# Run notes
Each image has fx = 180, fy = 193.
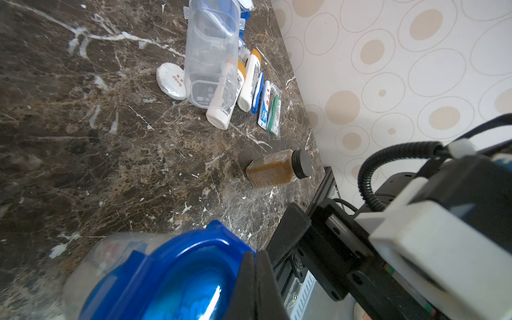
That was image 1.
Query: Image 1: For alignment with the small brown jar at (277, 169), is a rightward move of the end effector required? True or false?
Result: True.
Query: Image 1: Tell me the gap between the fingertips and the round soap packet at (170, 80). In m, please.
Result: Around 0.23 m.
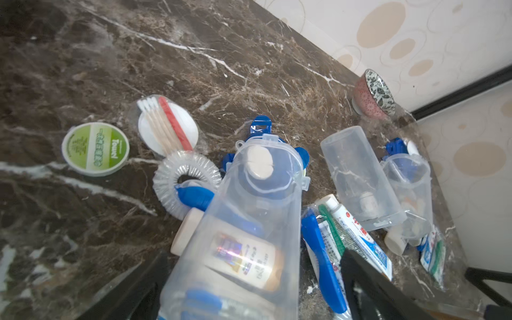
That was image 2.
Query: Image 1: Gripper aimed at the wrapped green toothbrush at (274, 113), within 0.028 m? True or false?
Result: False.
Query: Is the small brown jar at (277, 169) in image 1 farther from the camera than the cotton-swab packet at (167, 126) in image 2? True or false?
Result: True.
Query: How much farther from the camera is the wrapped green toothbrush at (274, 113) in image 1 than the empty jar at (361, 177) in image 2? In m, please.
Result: 0.13 m.
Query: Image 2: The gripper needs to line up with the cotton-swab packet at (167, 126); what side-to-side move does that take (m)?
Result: Left: 0.09 m.
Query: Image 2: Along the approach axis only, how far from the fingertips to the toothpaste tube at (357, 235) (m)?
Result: Around 0.09 m.
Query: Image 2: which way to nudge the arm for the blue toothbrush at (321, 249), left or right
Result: Right.
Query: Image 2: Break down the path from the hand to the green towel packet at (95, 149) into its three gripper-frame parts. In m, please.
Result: Left: 0.14 m, up: 0.03 m, forward: 0.08 m.
